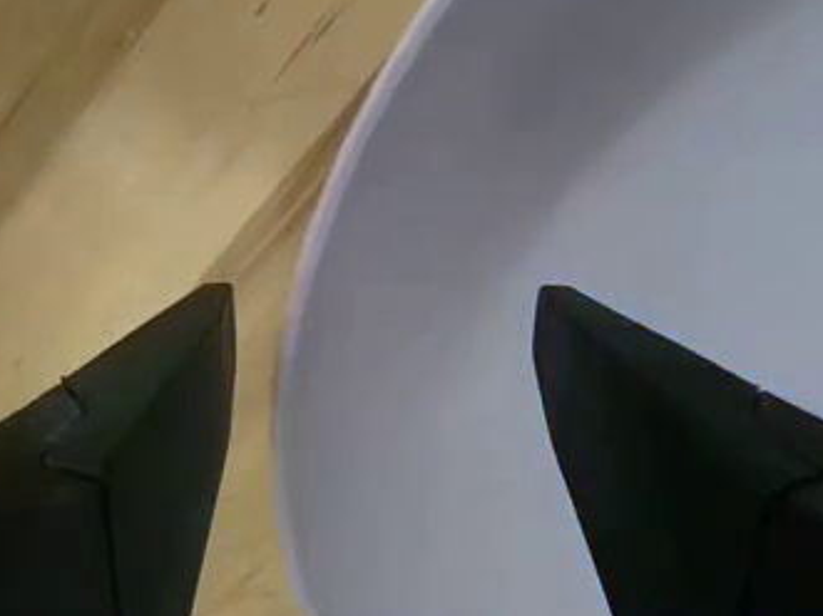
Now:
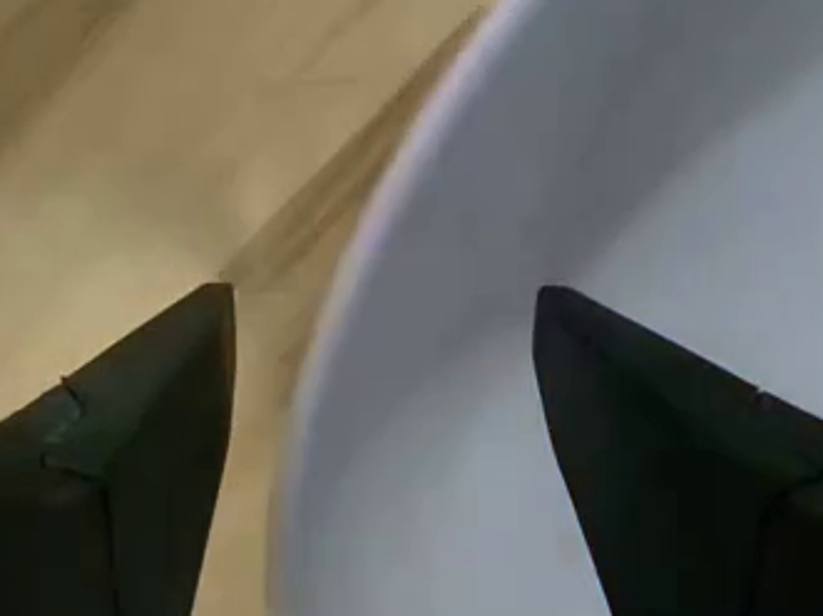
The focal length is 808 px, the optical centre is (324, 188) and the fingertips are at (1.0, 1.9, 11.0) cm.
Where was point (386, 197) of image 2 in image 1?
[337, 179]
